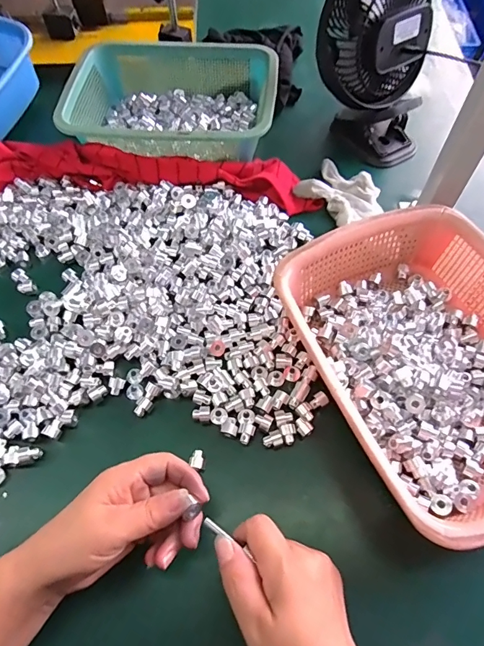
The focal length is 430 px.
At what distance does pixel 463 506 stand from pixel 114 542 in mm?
276

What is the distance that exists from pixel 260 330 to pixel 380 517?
0.694 ft

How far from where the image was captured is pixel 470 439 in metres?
0.381

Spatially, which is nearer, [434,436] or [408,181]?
[434,436]

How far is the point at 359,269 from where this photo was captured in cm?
47.9

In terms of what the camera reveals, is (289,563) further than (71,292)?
No

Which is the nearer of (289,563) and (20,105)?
(289,563)

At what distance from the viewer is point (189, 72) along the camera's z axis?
65.0cm

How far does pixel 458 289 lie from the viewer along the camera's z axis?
46.8cm

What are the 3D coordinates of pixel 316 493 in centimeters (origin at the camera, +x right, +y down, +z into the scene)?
(6.8, 15.6, 37.8)

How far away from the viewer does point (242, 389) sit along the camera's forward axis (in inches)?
16.37

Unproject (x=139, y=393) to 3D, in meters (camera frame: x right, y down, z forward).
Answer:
(-0.101, 0.070, 0.417)

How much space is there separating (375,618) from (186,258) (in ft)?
1.301

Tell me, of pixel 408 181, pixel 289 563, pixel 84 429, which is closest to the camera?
pixel 289 563

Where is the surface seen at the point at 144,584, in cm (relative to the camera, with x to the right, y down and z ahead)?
(-8.8, 23.7, 37.2)

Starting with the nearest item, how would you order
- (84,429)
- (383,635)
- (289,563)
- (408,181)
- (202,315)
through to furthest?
1. (289,563)
2. (383,635)
3. (84,429)
4. (202,315)
5. (408,181)

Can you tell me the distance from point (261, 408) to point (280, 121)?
0.466m

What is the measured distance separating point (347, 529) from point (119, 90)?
25.80 inches

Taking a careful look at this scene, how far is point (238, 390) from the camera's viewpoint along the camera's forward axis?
415 millimetres

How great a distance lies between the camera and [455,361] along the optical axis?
40.8cm

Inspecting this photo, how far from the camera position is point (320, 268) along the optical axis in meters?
0.447

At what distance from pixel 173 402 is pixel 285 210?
0.915 ft

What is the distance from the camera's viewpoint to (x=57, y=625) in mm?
338
